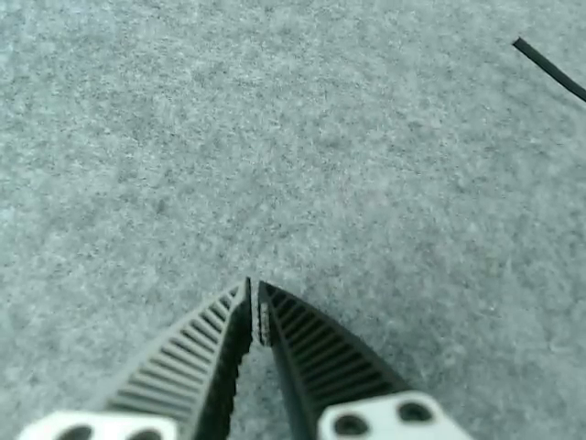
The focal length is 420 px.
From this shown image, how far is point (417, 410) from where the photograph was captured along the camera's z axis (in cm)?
8.0

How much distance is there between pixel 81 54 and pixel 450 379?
0.178 metres

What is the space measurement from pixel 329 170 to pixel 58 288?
0.103 meters

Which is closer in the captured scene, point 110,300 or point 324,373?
point 324,373

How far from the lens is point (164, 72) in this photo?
0.524 ft

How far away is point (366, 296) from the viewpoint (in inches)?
5.77

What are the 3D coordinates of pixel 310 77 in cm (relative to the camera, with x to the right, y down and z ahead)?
(1.0, -5.6, 16.8)

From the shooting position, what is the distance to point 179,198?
148mm

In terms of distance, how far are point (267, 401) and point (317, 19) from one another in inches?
5.89

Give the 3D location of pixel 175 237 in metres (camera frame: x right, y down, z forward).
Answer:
(-0.038, 0.008, 0.144)

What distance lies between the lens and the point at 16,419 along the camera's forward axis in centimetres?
12.7

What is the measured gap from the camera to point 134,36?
0.531ft

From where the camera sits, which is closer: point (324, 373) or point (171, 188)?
point (324, 373)

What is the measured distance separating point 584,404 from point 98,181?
18.9 cm

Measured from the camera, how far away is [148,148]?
0.152 metres

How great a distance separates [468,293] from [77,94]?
0.160 m

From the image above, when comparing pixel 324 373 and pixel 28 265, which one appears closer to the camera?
pixel 324 373

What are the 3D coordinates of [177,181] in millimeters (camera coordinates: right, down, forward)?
(-39, -13, 149)

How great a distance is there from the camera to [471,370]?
0.144 meters

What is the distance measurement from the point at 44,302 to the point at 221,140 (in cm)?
8.1

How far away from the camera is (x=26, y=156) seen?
0.478ft
